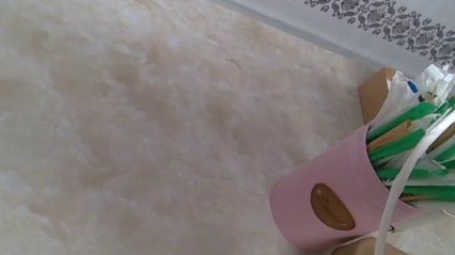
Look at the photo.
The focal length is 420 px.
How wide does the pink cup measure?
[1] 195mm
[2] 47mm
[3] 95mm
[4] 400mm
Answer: 3
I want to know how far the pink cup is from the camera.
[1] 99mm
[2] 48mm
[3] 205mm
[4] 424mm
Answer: 4
